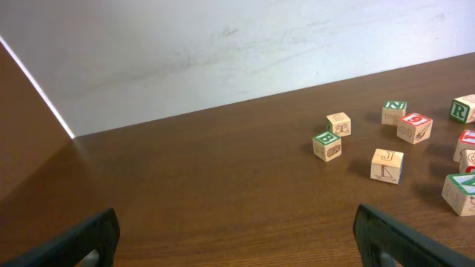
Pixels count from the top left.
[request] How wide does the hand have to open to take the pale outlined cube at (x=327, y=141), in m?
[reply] ~0.042 m
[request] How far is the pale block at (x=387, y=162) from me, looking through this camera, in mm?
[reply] ~293 mm
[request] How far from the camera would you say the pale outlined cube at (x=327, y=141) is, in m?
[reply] ~0.356 m
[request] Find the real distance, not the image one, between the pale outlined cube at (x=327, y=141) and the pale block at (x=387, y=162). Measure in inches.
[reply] ~3.3 in
